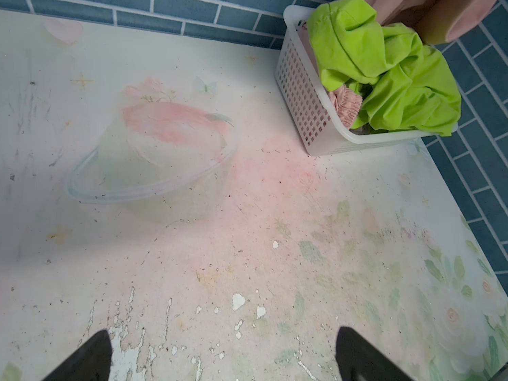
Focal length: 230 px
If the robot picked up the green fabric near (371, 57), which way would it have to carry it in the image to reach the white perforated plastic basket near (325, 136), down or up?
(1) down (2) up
(1) down

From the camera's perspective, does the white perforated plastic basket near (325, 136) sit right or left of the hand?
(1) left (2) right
(2) right

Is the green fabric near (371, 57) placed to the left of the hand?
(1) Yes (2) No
(2) No

